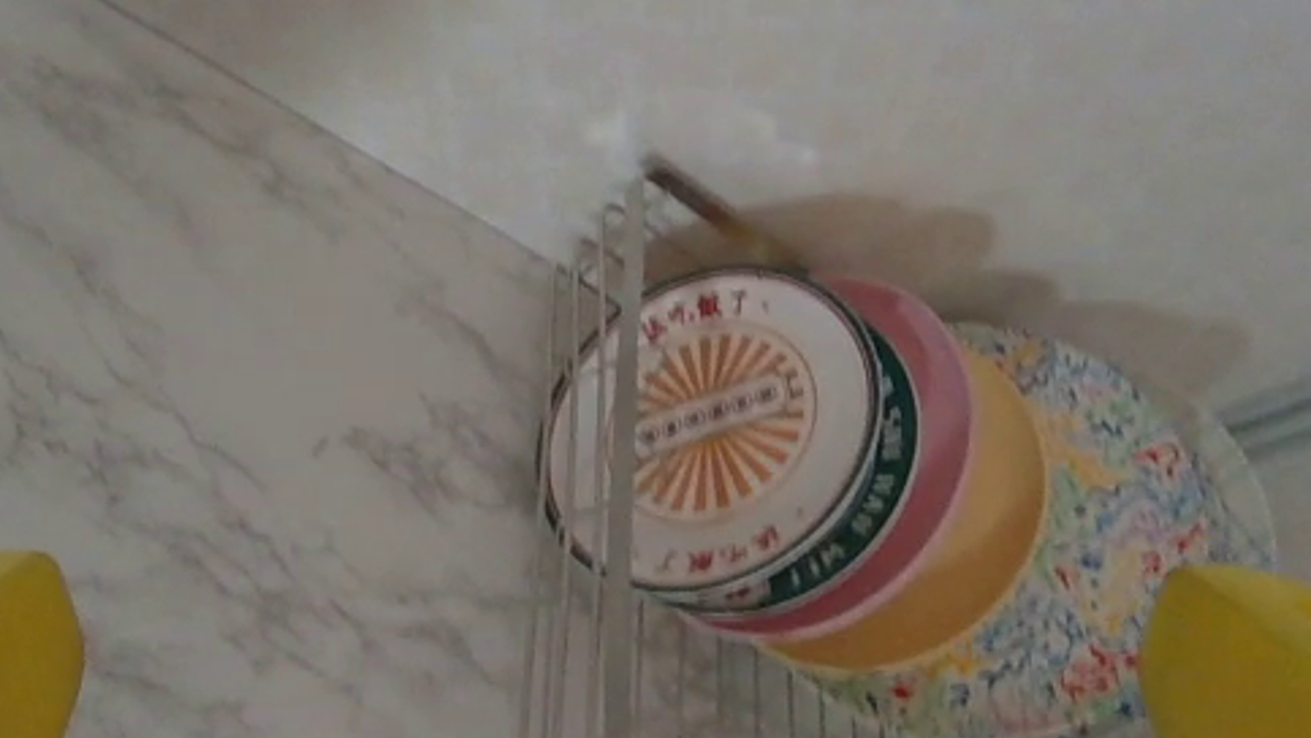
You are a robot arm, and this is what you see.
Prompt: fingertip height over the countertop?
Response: To bring its tips level with the countertop, the hand must descend 33.3 cm.

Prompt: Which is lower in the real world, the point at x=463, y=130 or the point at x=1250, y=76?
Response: Of the point at x=463, y=130 and the point at x=1250, y=76, the point at x=463, y=130 is lower.

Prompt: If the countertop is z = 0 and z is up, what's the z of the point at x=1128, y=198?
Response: The point at x=1128, y=198 is 27.5 cm above the countertop.

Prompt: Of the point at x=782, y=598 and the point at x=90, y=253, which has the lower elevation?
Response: Of the point at x=782, y=598 and the point at x=90, y=253, the point at x=90, y=253 is lower.

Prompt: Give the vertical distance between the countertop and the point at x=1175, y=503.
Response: Measured up from the countertop, the point at x=1175, y=503 is at 22.9 cm.

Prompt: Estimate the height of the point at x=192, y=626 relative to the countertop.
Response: Relative to the countertop, the height of the point at x=192, y=626 is 0.0 cm.

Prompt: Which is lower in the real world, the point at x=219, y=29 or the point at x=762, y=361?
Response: The one that's lower is the point at x=219, y=29.

